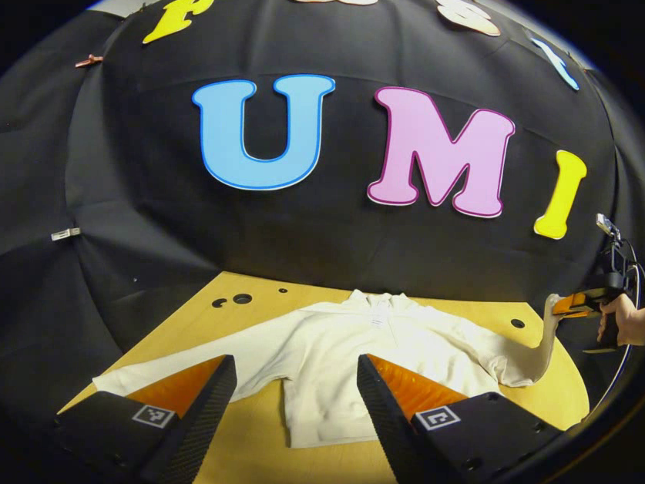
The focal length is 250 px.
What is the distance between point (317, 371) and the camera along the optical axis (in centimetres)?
41.3

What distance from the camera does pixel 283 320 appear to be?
0.571 m

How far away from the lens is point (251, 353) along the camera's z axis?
44.7 cm

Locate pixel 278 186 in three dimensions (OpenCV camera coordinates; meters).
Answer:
(-0.099, -0.144, 0.543)

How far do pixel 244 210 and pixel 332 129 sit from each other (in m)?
0.312

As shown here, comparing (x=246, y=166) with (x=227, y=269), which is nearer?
(x=246, y=166)

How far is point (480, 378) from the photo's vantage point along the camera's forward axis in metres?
0.355

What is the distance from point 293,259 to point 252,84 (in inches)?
20.55

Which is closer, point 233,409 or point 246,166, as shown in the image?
point 233,409

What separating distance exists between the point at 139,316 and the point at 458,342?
97.9 centimetres

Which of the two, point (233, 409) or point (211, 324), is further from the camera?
point (211, 324)

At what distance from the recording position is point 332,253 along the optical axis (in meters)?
0.644

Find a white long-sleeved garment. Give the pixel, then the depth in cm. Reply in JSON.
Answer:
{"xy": [339, 360], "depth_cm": 45.1}

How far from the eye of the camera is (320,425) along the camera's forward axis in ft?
0.940

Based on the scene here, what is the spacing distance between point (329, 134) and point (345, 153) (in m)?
0.059

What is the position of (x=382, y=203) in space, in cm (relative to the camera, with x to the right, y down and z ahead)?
(13.8, -9.9, 54.5)

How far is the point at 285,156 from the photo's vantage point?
1.666 feet

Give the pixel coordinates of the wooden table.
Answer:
(262,468)

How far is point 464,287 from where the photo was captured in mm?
642
